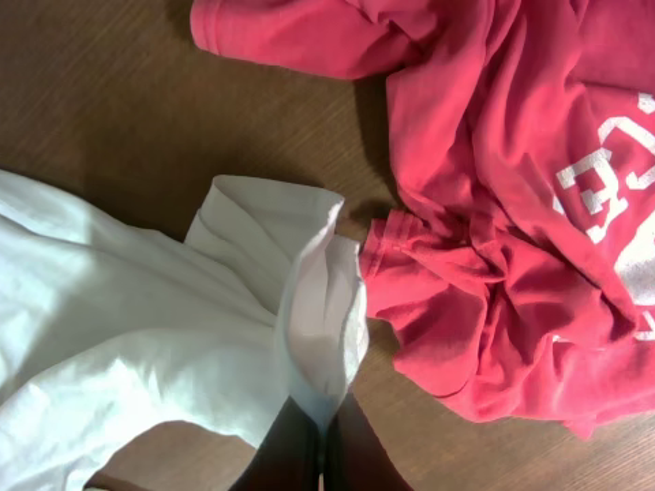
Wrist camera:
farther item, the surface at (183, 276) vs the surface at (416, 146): The surface at (183, 276)
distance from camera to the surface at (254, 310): 29.5 centimeters
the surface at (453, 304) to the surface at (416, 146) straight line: 10.3 centimeters
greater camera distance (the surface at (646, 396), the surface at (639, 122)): The surface at (646, 396)
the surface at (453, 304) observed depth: 28.3 centimeters
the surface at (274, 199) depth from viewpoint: 28.7 centimeters
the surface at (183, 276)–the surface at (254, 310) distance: 5.6 centimeters
